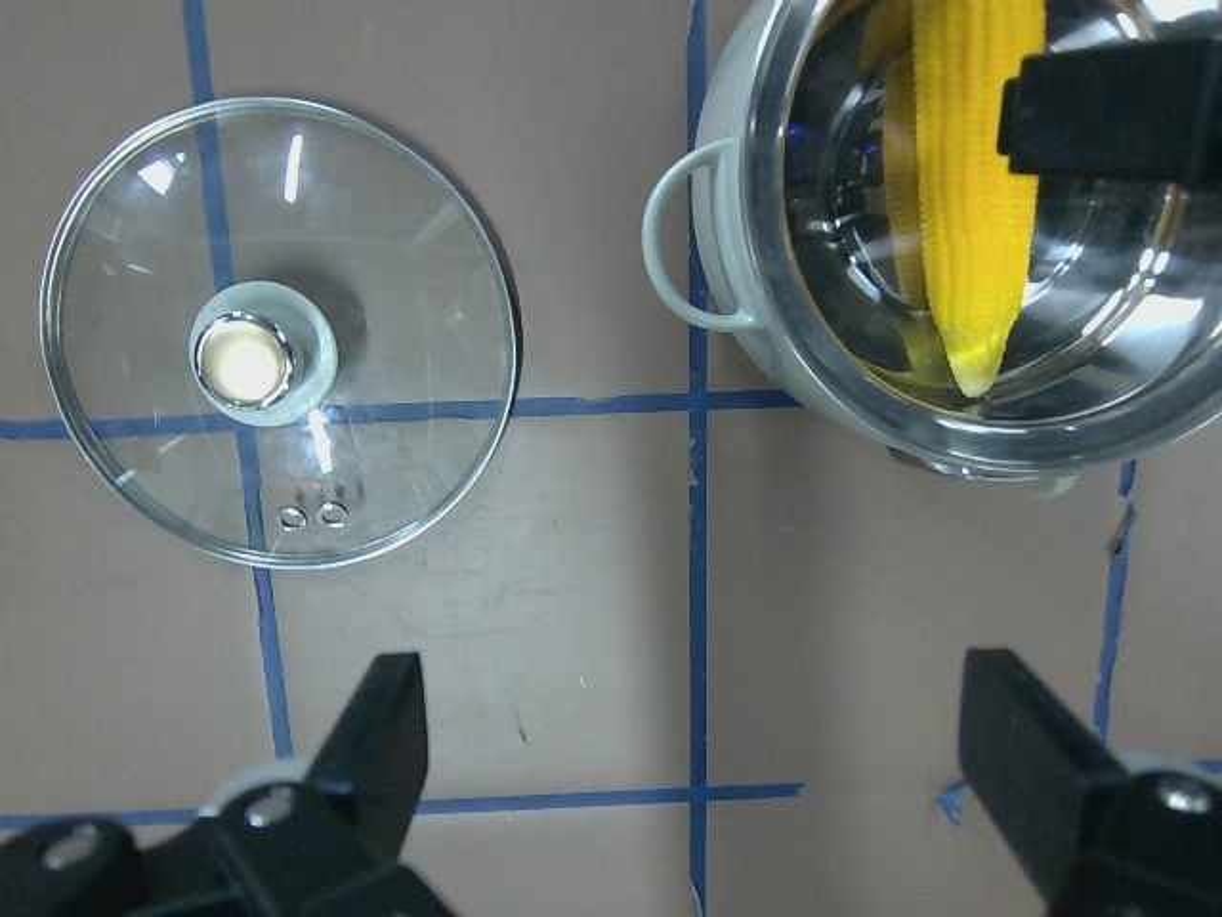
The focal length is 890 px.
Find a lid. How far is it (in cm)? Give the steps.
Position in the image: (281, 310)
Edge pixels: (67, 209), (489, 455)
Apparent size = √((489 − 67)² + (455 − 209)²) = 488 px
Actual size ≈ 23.8 cm
Distance from the camera = focal length × actual size ÷ apparent size = 890 × 23.8 ÷ 488 = 43.4 cm
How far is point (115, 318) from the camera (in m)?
0.45
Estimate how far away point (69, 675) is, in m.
0.50
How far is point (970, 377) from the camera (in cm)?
39.5
